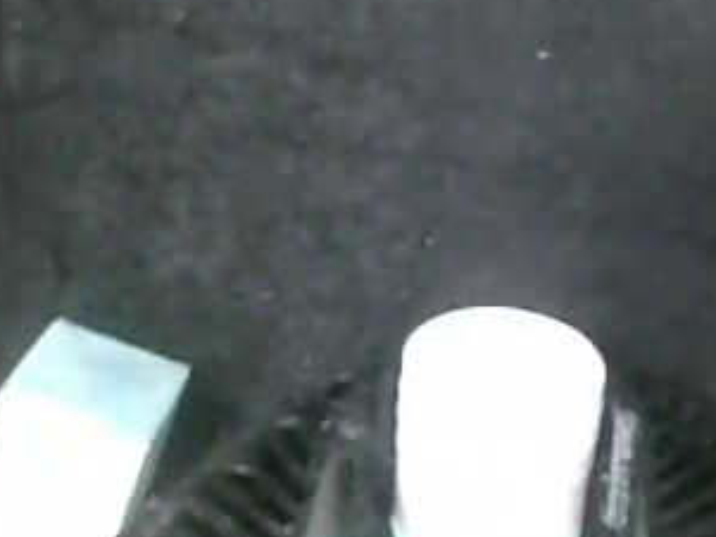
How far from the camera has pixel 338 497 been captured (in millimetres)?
118

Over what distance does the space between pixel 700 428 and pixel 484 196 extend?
35 millimetres

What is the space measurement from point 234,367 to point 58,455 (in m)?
0.021

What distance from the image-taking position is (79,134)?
116mm

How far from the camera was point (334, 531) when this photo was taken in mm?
115

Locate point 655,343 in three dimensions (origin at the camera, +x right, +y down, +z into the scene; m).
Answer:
(0.032, 0.008, 0.115)

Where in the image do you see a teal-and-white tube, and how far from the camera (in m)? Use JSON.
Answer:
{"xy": [493, 507], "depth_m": 0.119}

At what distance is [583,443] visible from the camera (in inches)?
4.65

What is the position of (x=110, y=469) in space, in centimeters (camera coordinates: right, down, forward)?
(-2.7, 2.2, 12.4)

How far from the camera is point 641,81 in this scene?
10.2cm

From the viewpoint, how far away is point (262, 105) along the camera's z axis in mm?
111

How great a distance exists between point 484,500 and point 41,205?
58 millimetres

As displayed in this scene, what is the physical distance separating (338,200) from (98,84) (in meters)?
0.027

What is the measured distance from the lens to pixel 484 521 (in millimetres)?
120

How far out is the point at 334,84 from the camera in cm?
10.8
